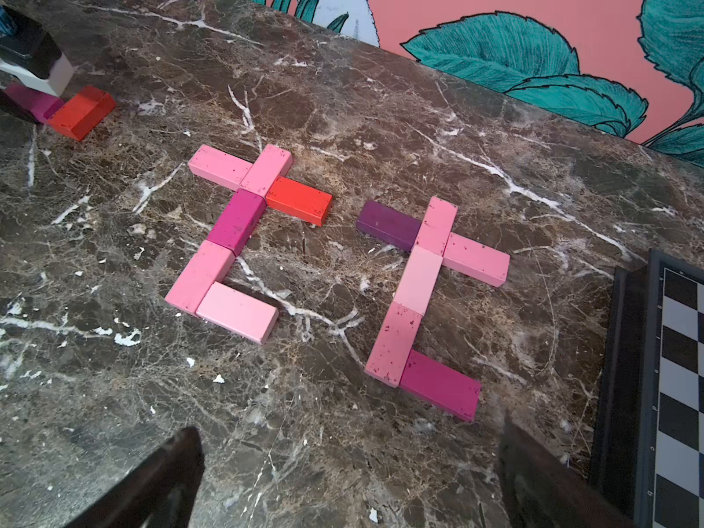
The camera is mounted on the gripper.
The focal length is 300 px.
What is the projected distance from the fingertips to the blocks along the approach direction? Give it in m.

about 0.144 meters

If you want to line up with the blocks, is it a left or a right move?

left

